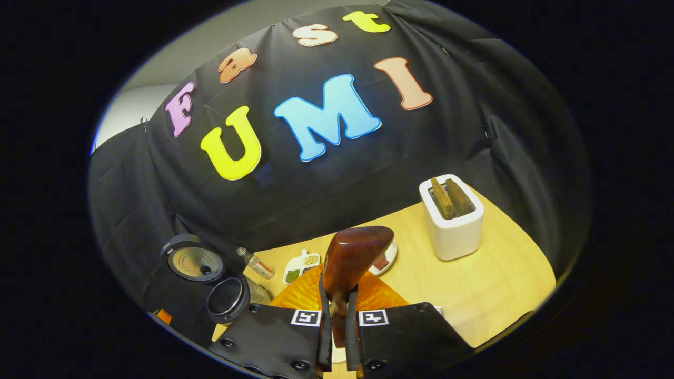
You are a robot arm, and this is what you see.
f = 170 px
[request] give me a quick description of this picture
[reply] A fisheye wrist view of a gripper holding a glossy reddish-brown object over a light wooden table with a white toaster and other items, in front of a black cloth with colourful letters spelling "Fast UMI".
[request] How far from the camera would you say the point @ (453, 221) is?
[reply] 286 millimeters
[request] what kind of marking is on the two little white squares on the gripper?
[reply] black and white fiducial-style tag patterns
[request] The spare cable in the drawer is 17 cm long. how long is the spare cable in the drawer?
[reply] 17 cm
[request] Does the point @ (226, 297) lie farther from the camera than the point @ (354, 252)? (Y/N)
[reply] Y
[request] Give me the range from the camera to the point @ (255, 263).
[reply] 543 millimeters
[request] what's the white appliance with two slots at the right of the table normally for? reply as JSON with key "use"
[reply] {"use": "toasting slices of bread"}
